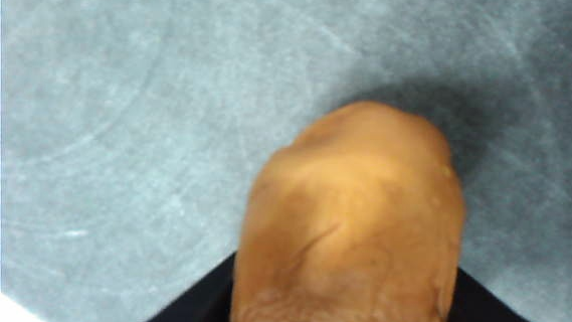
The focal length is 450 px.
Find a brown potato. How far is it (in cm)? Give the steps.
Position in the image: (347, 264)
Opposite edges: (242, 240), (455, 271)
Size in the image = √((455 − 242)² + (271 − 240)²) = 215 px
Physical size ≈ 4.3 cm
Distance = focal length × physical size / size in the image = 450 × 4.3 / 215 = 9.0 cm
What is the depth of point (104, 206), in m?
0.152
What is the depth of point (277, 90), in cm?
12.9
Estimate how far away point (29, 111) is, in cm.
14.8
